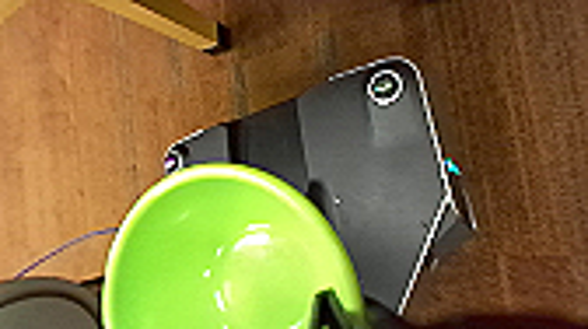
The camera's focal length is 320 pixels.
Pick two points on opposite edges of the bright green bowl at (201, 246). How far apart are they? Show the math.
True size: about 10.9 cm
Opposite edges: (113, 246), (341, 246)
Size in the image = 341 - 113 = 228 px
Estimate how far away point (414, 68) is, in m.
0.500
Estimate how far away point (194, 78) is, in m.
1.148
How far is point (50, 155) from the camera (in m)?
1.772
